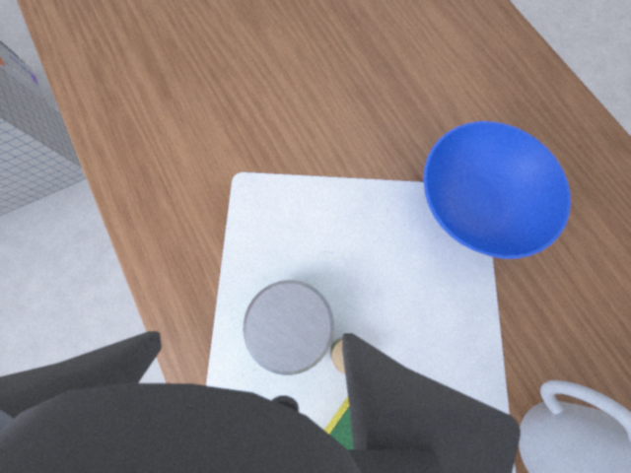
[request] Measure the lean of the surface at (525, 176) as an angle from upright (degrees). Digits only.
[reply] 41
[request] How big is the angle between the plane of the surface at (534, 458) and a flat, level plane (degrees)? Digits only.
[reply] 83
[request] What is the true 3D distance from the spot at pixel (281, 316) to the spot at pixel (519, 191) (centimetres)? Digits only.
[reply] 29.8
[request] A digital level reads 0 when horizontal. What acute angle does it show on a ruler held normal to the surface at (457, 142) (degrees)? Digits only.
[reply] 32
